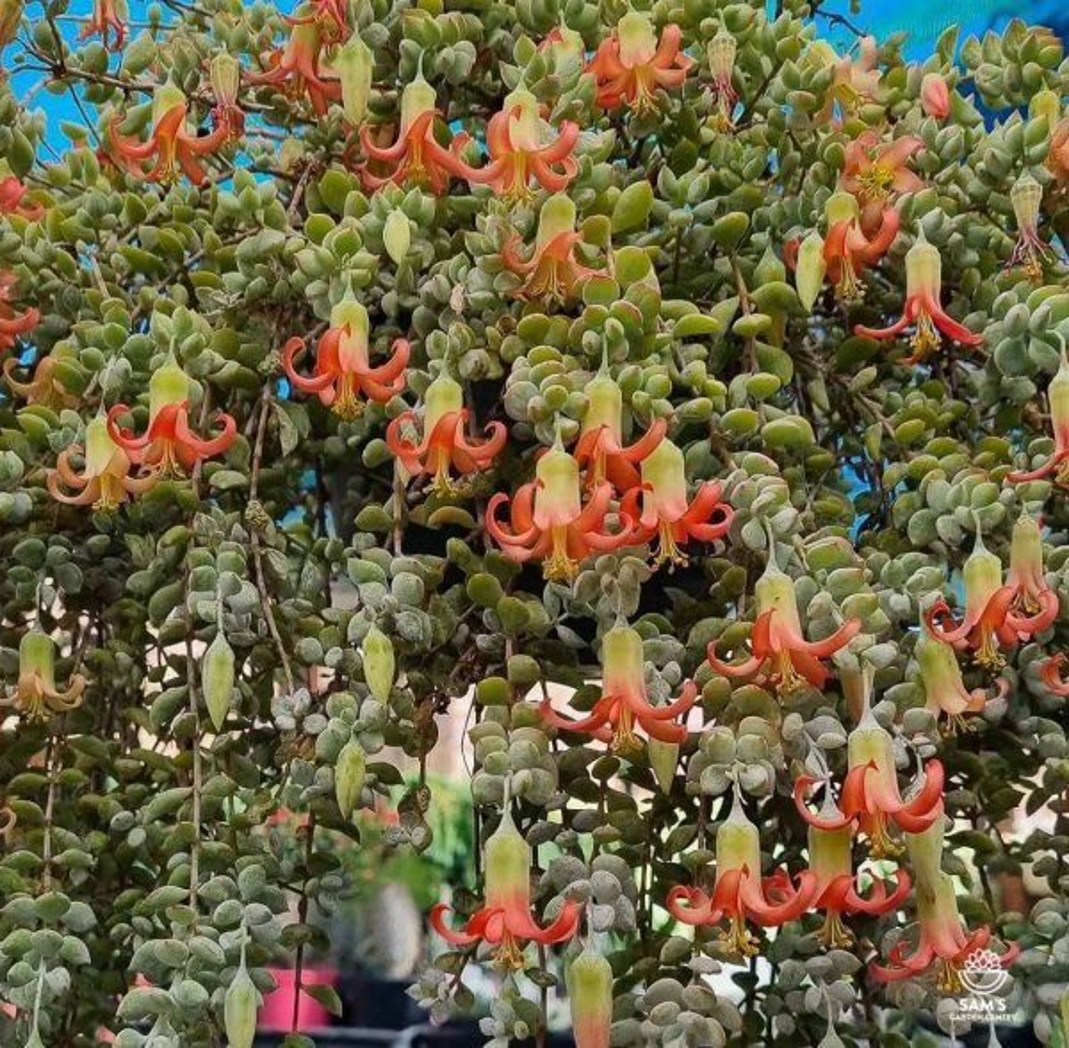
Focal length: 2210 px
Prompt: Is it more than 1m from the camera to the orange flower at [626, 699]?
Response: No

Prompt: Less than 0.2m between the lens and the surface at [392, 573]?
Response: No

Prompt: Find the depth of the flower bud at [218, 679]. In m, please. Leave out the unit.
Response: 0.486

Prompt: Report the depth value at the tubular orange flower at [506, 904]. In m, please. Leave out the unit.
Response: 0.445

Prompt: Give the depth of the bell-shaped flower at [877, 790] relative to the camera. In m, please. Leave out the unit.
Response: 0.439

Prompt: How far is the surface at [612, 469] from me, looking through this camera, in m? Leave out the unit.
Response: 0.470

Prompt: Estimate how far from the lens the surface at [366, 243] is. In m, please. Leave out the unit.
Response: 0.521

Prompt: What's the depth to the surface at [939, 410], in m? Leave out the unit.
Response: 0.553

